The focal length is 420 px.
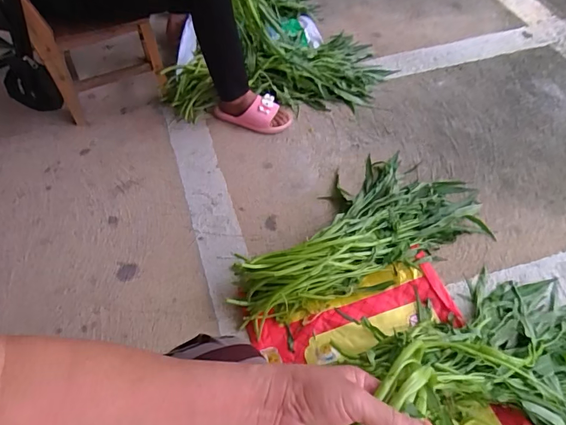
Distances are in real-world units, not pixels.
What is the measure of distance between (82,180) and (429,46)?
116.3cm

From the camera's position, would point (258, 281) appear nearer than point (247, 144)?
Yes

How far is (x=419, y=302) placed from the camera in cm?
90.4

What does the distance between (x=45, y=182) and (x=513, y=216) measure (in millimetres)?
1201

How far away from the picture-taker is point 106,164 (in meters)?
1.135

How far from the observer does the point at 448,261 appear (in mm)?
968

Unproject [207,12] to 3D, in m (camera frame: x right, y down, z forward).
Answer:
(-0.187, -0.498, 1.043)

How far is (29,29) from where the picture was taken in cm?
100.3

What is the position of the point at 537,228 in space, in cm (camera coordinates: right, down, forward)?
(61.7, 3.9, 101.4)

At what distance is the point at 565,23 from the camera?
4.776 ft

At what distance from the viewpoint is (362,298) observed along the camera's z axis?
35.92 inches

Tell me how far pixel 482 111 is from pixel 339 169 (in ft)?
1.617

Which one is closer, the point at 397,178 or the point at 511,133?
the point at 397,178

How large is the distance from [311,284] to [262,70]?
68.1 cm

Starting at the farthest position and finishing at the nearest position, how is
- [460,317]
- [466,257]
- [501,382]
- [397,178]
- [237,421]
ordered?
1. [397,178]
2. [466,257]
3. [460,317]
4. [501,382]
5. [237,421]

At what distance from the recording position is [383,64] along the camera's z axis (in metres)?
1.340

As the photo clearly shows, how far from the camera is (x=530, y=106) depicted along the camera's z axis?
1.236 metres

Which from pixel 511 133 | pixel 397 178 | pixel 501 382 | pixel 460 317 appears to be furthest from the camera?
pixel 511 133

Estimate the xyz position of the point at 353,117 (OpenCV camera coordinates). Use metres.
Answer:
(0.208, -0.279, 1.228)

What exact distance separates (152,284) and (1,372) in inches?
26.13

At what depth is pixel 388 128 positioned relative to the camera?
3.946 feet

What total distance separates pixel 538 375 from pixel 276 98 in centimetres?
92.3

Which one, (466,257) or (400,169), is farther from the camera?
(400,169)
